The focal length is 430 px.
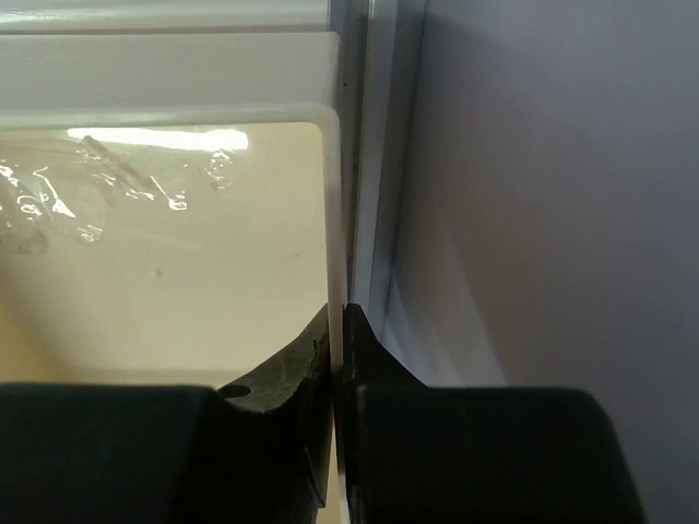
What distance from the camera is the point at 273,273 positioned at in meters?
0.178

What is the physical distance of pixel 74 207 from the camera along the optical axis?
159 millimetres

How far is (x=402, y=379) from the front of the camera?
83mm

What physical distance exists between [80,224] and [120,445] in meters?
0.161

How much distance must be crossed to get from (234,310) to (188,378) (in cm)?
5.1

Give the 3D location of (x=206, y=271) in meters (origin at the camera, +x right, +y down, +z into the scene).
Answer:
(-0.062, 0.005, 0.176)

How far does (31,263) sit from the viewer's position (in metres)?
0.169

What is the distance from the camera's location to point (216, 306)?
18.6cm

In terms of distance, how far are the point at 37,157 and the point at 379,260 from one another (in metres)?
0.143

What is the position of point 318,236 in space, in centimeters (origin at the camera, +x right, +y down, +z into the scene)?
(-1.6, -0.9, 16.9)

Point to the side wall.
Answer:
[546,218]

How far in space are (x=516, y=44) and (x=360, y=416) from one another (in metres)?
0.104

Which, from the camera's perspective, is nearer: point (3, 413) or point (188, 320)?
point (3, 413)

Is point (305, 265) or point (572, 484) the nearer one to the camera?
point (572, 484)

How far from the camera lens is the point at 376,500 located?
0.029m

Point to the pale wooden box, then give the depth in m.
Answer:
[164,251], 0.170 m

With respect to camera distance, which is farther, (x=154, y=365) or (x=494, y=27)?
(x=154, y=365)

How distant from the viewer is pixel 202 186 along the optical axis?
0.157m

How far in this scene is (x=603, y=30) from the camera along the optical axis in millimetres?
80
